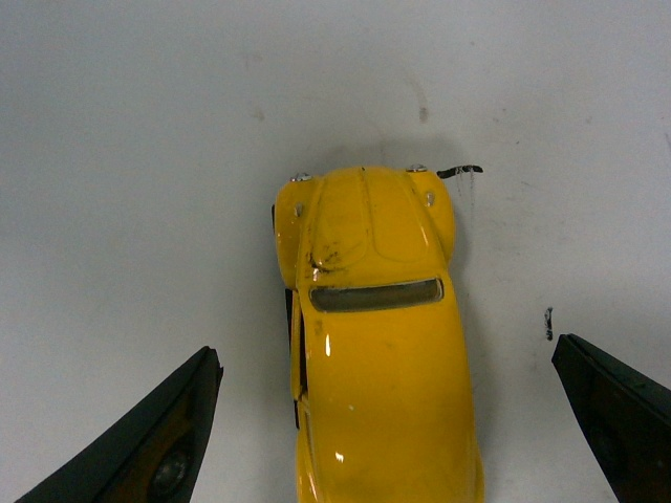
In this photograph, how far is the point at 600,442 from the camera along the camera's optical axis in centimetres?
8.6

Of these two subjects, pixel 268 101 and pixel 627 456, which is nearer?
pixel 627 456

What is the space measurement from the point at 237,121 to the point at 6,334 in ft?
0.31

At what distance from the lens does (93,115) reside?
0.13 meters

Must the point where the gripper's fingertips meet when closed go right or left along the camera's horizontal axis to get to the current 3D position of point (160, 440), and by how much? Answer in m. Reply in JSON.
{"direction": "left", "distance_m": 0.039}

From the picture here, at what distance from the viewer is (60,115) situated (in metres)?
0.13

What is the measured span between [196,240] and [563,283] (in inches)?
4.52

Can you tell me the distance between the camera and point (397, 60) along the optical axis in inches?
5.54

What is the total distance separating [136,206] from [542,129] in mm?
134

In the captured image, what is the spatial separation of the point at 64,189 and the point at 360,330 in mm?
102

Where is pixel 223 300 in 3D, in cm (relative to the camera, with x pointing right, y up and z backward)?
(-3.3, -1.3, -12.3)

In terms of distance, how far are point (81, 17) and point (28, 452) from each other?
0.14 meters

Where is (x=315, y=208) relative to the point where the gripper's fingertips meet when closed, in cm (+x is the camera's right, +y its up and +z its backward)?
(-1.3, 3.4, -0.2)

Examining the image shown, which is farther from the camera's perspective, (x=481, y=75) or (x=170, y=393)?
(x=481, y=75)

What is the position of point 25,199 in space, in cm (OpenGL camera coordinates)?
(-9.5, 1.7, -12.6)

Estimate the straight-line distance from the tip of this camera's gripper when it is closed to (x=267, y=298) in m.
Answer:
0.04

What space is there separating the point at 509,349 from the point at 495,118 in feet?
0.25

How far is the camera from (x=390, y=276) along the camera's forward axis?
0.10m

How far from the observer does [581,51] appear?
144mm

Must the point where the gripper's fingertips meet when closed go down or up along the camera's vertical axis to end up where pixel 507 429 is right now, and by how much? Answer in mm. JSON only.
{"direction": "down", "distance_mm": 29}

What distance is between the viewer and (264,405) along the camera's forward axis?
11.8 centimetres

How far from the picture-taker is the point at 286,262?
106 mm

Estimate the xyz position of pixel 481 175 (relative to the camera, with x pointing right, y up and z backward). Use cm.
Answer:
(4.8, 2.6, -13.6)

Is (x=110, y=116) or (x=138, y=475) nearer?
(x=138, y=475)

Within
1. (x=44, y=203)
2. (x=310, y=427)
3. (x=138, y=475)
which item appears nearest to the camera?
(x=138, y=475)

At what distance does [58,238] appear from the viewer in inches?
4.92

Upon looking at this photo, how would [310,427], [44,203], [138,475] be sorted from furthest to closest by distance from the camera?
1. [44,203]
2. [310,427]
3. [138,475]
